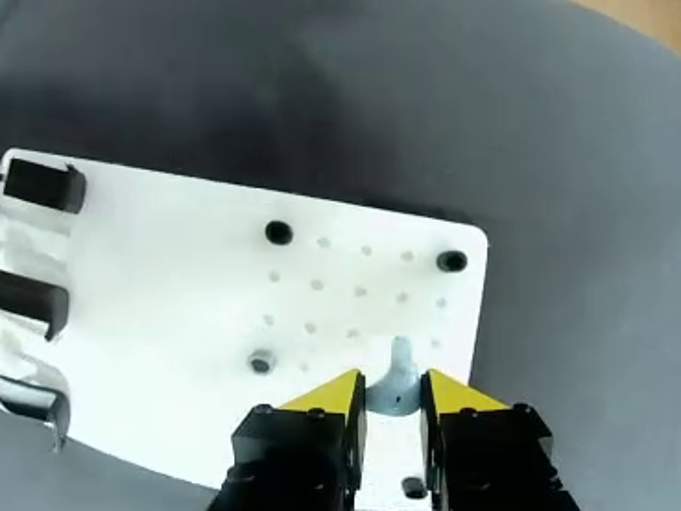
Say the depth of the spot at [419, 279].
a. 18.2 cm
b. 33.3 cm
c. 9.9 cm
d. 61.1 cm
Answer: a
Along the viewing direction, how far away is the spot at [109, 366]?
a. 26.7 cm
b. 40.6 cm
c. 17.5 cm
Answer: c
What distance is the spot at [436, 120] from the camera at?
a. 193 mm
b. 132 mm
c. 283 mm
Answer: a
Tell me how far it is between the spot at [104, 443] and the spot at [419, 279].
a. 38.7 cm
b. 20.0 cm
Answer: b
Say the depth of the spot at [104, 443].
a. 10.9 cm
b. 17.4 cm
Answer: b
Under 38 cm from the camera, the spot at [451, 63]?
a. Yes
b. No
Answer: a
